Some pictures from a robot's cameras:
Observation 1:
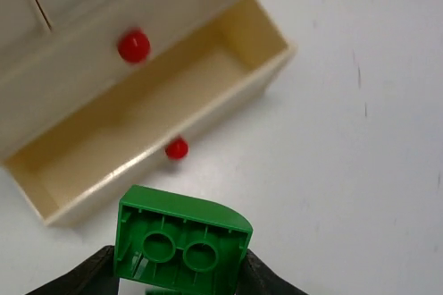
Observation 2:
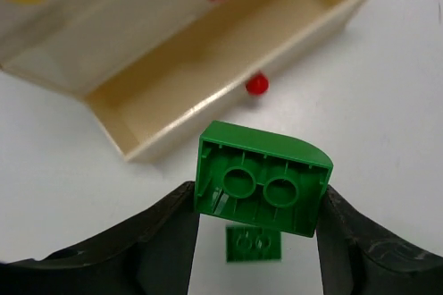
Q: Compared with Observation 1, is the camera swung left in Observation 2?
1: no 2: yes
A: 2
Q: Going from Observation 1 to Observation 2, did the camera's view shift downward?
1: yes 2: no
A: 1
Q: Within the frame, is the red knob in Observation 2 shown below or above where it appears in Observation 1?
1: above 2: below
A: 1
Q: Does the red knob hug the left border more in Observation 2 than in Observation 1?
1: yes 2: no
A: 2
